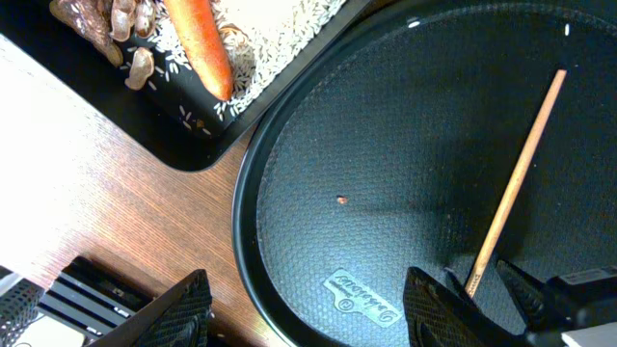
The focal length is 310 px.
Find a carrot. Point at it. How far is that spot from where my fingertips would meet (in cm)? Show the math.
Where the fingertips would meet: pixel (306, 284), depth ≈ 9.5 cm
Carrot: pixel (191, 15), depth ≈ 17.7 cm
Ahead = object depth − fingertip depth = 17.7 − 9.5 = 8.2 cm
Right of the fingertips ≈ -6.6 cm
Down from the fingertips ≈ -12.4 cm
Distance = √(ahead² + right² + down²) = √(8.2² + (-6.6)² + (-12.4)²) = 16.3 cm
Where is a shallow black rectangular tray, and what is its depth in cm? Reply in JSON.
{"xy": [145, 112], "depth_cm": 20.9}
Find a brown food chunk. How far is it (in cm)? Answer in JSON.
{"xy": [78, 13], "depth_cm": 18.8}
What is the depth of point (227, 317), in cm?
30.7
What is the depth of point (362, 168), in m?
0.24
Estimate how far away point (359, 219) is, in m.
0.25
